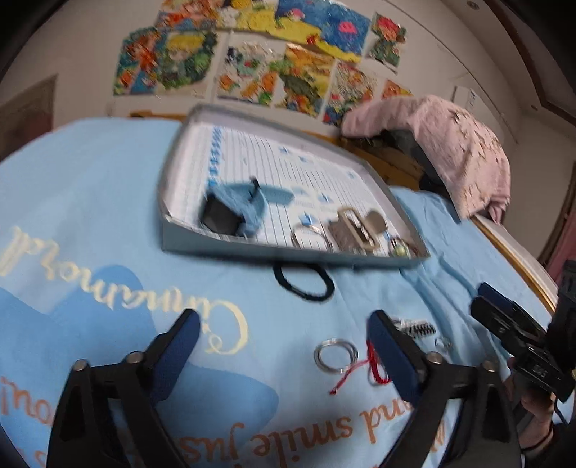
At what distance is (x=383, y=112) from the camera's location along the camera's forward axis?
695 mm

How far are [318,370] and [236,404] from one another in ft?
0.201

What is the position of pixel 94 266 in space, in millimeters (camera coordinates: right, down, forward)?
(-127, 10, 107)

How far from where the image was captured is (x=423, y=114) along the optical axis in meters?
0.508

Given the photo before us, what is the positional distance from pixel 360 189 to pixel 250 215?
28.1 centimetres

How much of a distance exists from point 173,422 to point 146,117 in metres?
1.154

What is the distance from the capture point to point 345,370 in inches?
5.44

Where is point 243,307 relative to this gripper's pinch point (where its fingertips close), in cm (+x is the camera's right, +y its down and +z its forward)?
(-2.9, 0.6, 2.3)

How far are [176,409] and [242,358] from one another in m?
0.054

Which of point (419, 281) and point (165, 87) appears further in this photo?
point (165, 87)

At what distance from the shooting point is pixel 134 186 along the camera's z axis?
0.523 ft

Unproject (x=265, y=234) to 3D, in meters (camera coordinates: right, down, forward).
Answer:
(-0.018, -0.015, 0.206)

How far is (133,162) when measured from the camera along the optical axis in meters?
0.169

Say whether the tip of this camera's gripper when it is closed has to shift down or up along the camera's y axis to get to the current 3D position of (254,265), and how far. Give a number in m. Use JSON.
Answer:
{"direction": "up", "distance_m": 0.023}

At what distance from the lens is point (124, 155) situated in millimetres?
166

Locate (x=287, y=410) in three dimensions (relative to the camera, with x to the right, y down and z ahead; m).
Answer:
(0.002, 0.096, 0.109)

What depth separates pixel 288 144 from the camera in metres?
0.352

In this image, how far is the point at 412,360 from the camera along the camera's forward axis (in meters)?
0.065

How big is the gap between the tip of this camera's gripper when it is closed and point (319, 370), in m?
0.054

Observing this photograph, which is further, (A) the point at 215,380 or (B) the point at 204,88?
(B) the point at 204,88

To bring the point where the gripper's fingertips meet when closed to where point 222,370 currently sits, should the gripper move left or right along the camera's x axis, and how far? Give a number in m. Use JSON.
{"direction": "left", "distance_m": 0.036}

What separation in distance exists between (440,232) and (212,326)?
0.445 m

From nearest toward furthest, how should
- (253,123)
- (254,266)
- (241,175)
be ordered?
(254,266)
(241,175)
(253,123)

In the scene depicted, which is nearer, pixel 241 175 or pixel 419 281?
pixel 241 175

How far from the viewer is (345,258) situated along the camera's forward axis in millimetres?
211

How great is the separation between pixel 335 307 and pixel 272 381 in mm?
92

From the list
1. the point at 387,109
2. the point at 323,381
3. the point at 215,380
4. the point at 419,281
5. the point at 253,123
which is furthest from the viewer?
the point at 387,109
